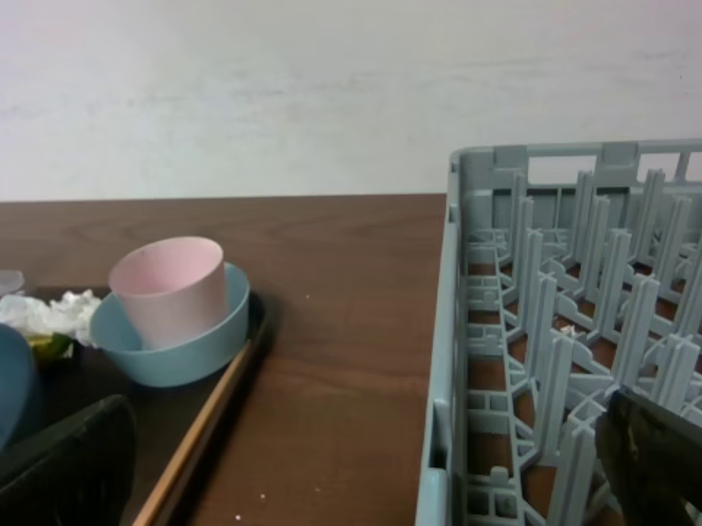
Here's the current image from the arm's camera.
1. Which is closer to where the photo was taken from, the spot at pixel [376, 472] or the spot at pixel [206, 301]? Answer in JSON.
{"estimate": "spot at pixel [376, 472]"}
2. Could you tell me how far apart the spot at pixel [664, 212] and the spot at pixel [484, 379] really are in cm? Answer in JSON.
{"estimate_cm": 24.7}
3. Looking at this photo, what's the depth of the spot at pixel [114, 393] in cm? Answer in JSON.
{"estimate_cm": 35.0}
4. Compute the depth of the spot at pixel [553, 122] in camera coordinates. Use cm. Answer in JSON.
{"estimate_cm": 53.7}
